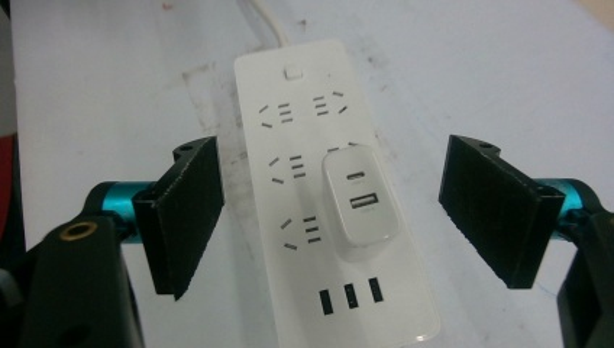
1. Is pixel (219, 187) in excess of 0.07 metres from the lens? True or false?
true
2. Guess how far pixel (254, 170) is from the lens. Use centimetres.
20.2
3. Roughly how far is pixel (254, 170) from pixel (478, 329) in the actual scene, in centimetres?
16.7
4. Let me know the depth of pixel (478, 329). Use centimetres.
18.6
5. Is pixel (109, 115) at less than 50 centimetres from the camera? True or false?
true
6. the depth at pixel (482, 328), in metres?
0.186
